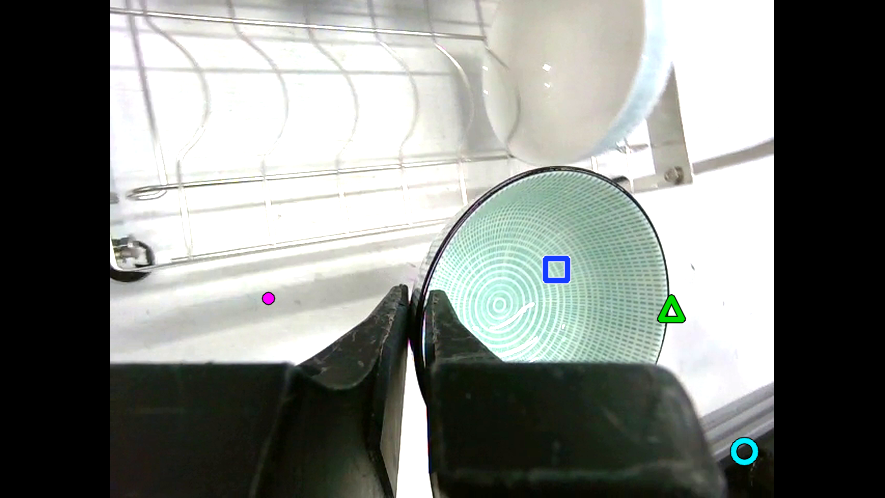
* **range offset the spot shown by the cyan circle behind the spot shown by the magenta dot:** 18.6 centimeters
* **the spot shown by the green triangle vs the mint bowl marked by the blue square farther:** the spot shown by the green triangle
